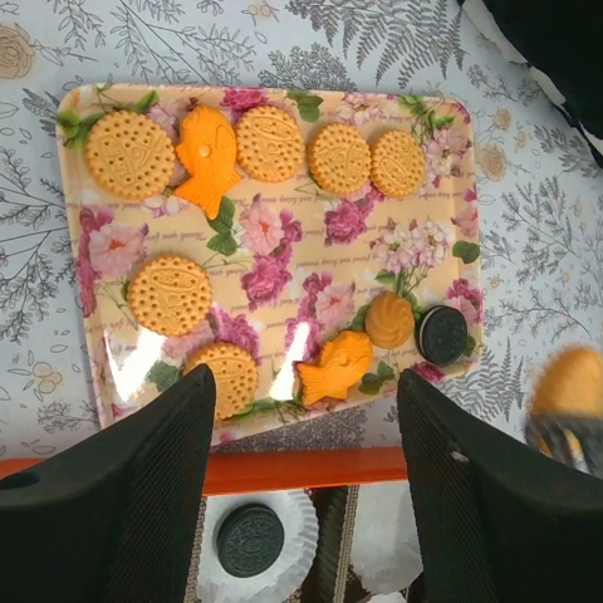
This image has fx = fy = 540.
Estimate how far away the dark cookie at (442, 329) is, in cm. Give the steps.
Real span ~ 4.6 cm
Edges: (442, 305), (442, 364)
Span in pixels = 364 - 305 = 59 px
Distance from the camera = focal length * real span / span in pixels = 540 * 4.6 / 59 = 42.1 cm
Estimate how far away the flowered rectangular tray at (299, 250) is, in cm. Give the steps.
Real span ~ 21.6 cm
Edges: (263, 90), (280, 425)
Span in pixels = sqrt((280 - 263)**2 + (425 - 90)**2) = 335 px
Distance from the camera = focal length * real span / span in pixels = 540 * 21.6 / 335 = 34.8 cm
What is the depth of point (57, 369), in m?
0.301
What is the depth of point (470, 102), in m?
0.437
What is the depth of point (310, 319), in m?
0.374
